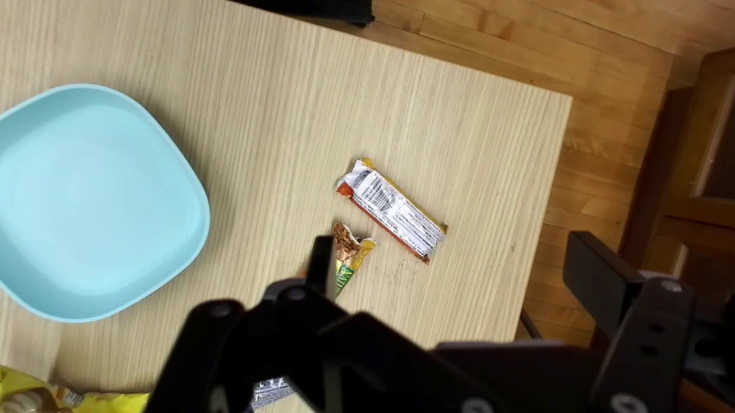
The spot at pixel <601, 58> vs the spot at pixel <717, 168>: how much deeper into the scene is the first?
Roughly 170 mm.
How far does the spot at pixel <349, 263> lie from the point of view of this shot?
Roughly 417 mm.
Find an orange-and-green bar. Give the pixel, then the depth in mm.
<346, 256>, 415 mm
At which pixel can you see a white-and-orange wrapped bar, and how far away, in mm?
<396, 209>, 417 mm
